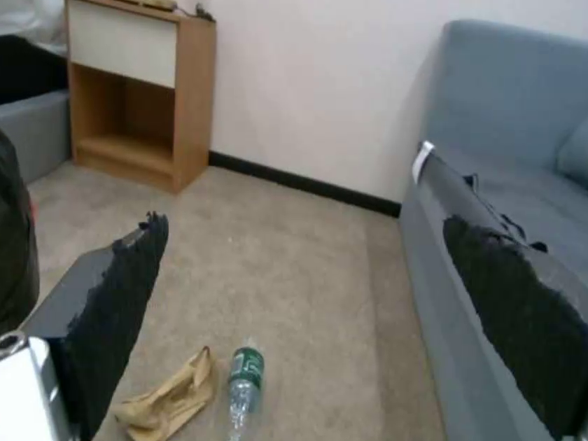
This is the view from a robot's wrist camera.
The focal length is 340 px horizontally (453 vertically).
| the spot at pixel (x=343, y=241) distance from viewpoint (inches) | 45.6 |
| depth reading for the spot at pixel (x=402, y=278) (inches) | 41.5 |
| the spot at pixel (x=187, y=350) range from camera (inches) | 26.0 |
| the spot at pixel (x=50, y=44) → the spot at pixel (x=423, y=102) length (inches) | 51.2 |
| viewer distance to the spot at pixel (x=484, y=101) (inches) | 43.9 |
